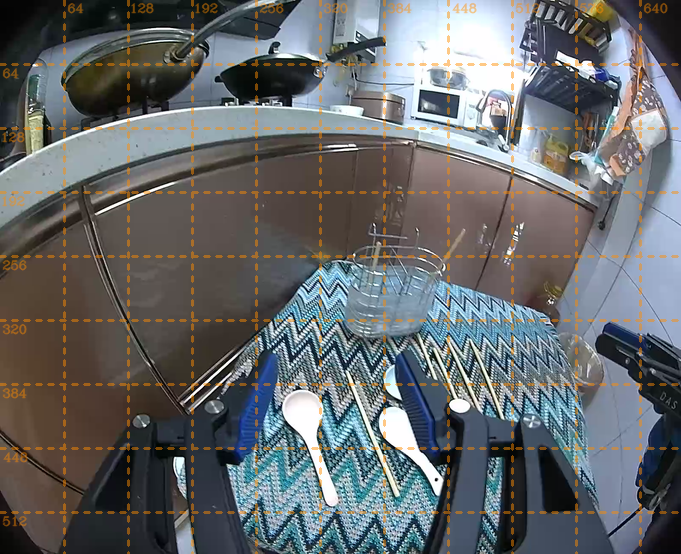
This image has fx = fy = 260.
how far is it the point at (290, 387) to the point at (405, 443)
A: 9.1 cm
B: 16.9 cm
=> B
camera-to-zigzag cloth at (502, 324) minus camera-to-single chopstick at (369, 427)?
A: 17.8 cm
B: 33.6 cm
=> A
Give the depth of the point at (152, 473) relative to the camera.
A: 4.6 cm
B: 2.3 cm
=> A
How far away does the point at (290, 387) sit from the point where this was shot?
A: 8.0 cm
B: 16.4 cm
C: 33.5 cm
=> C
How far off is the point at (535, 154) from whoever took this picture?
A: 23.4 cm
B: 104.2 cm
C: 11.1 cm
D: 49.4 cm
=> B
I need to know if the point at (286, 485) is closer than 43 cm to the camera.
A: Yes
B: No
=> A
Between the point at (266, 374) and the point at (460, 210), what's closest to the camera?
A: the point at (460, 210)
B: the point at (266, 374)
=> B
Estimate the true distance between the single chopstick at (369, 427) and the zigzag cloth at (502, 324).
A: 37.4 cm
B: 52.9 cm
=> A
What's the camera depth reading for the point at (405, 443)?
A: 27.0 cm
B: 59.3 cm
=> A
